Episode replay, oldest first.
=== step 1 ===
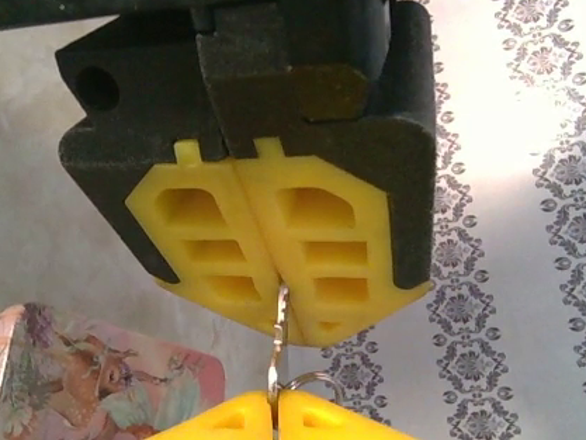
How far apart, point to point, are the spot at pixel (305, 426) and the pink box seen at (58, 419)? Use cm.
23.5
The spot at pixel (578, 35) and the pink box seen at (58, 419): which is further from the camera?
spot at pixel (578, 35)
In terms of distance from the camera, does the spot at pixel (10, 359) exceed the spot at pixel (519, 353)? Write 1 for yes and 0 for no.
0
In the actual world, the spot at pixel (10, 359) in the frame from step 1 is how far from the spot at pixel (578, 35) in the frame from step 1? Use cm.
59.5
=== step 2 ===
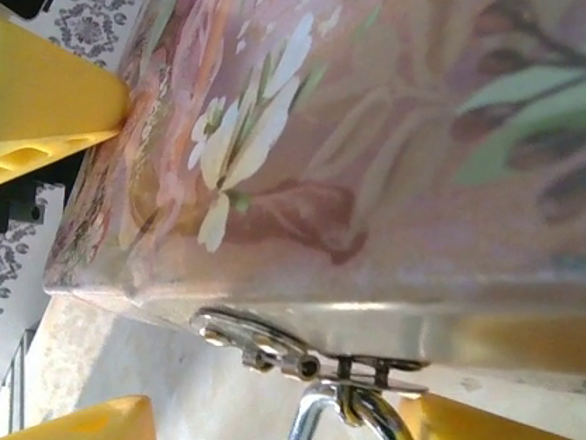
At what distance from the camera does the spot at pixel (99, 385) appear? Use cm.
36.0
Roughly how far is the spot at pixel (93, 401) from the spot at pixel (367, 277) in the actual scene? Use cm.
36.2
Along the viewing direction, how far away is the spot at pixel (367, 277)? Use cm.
4.3
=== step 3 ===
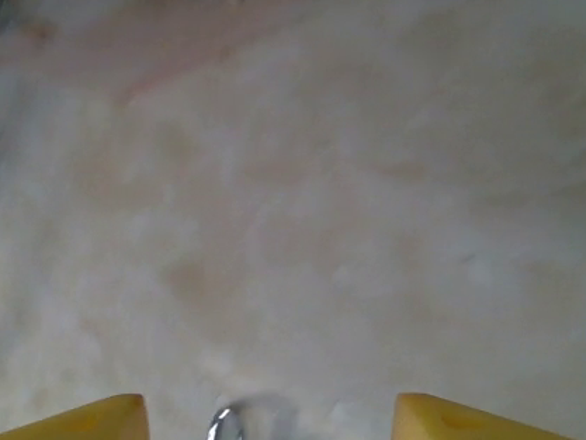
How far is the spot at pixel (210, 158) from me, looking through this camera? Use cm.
25.6
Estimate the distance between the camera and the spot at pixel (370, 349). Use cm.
21.8
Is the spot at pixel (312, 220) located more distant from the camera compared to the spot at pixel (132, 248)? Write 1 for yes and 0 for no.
0
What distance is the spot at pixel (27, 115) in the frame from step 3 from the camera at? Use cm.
31.5
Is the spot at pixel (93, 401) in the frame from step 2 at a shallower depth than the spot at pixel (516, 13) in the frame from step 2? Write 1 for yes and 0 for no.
0
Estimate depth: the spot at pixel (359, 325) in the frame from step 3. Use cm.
22.1
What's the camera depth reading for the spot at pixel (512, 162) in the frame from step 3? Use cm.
19.9
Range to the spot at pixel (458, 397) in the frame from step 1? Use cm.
59.4
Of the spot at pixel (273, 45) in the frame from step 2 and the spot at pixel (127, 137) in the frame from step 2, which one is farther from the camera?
spot at pixel (127, 137) in the frame from step 2
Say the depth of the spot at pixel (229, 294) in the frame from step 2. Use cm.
6.1
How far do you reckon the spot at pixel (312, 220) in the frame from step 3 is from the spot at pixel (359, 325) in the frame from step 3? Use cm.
4.7
